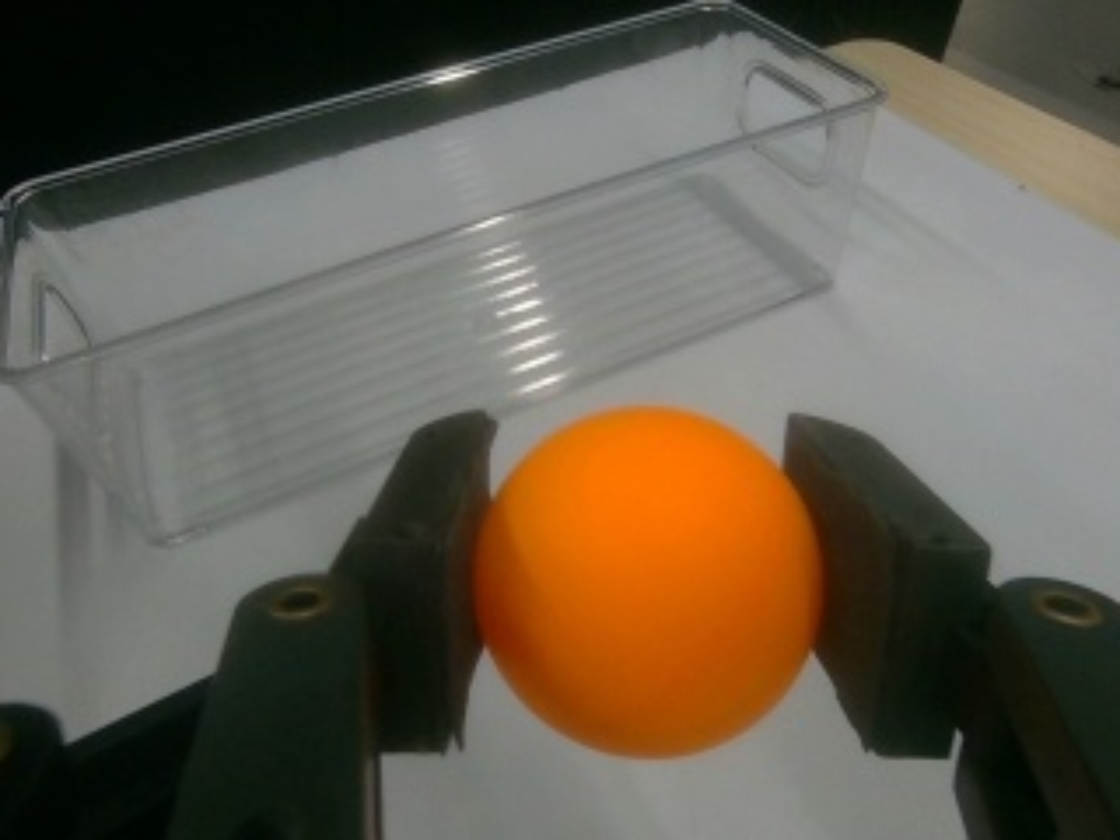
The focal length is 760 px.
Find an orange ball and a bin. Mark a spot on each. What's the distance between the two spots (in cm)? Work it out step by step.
Orange ball: pixel (645, 579), depth ~ 6.6 cm
Bin: pixel (435, 260), depth ~ 20.2 cm
Gap across the image ~ 7.0 cm
Depth gap = 20.2 - 6.6 = 13.6 cm
Distance = sqrt(gap across the image**2 + depth gap**2) = sqrt(7.0**2 + 13.6**2) = 15.3 cm
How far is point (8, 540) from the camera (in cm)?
23.0
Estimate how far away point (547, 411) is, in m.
0.252
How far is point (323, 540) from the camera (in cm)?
22.2
